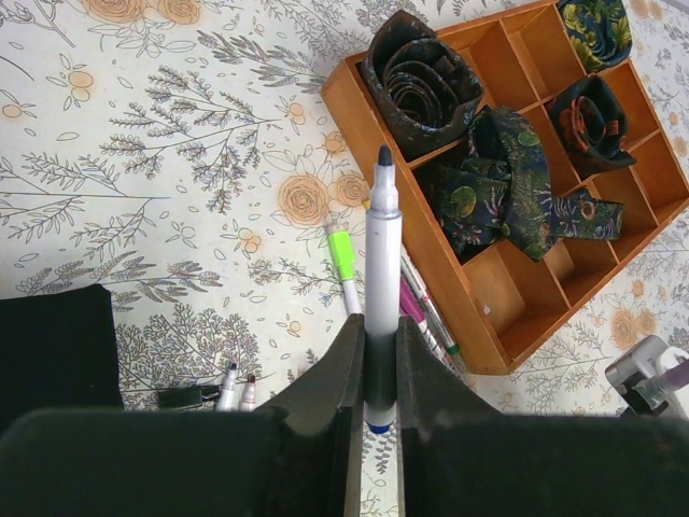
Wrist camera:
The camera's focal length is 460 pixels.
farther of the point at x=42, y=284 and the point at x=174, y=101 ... the point at x=174, y=101
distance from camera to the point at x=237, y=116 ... 34.1 centimetres
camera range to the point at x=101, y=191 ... 29.8 centimetres
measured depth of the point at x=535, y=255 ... 32.9 centimetres
